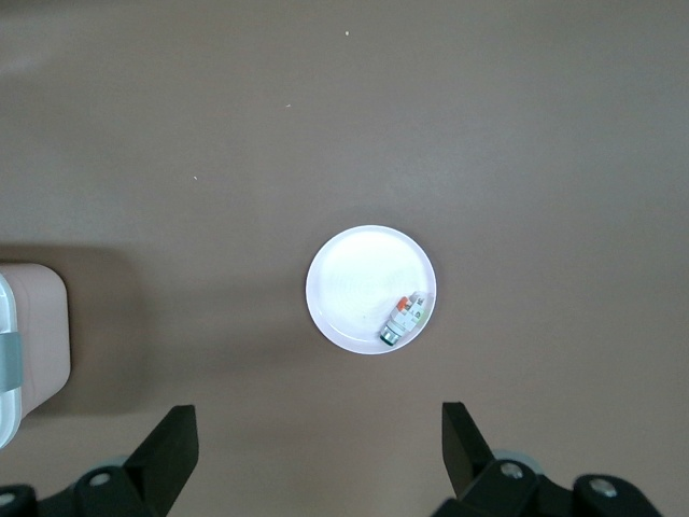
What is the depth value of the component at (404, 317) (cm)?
Looks like 57cm.
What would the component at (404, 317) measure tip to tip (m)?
Maybe 0.09m.
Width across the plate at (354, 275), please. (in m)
That'd be about 0.18m.
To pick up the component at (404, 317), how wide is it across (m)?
0.04m
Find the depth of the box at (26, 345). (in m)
I'd say 0.50m.
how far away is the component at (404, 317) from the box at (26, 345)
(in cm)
Around 47cm.
